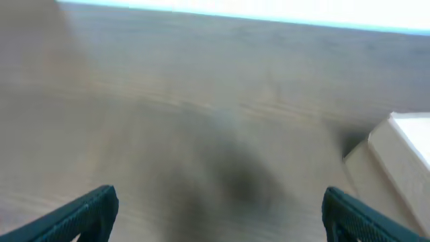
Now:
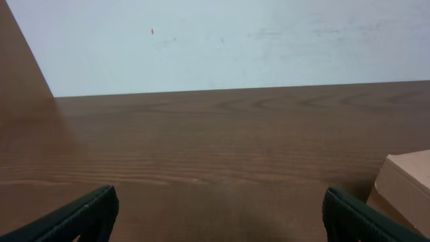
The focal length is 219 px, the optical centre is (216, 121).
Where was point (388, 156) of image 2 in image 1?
[392, 114]
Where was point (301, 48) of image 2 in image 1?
out of view
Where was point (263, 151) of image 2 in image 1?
[271, 86]
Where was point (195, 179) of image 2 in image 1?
[204, 105]
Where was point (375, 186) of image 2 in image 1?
[369, 136]
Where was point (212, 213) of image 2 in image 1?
[217, 137]
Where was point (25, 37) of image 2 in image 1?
out of view
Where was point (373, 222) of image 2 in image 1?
on the gripper
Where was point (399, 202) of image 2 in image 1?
[385, 152]
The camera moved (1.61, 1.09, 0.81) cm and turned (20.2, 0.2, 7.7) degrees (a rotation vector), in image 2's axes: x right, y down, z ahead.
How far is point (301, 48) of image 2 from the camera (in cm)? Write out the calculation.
Same point in image 1: out of view, so can't triangulate
Estimated depth ≈ 54.1 cm
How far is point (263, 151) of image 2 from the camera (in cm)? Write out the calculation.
Same point in image 1: (271, 86)
Lens distortion: small
With the camera's turn undone = (271, 86) rotated by (-20.2, -0.2, -7.7) degrees = (270, 157)
Shift in x = 270 − 263 = 7 px, too small to triangulate
Estimated depth ≈ 37.6 cm
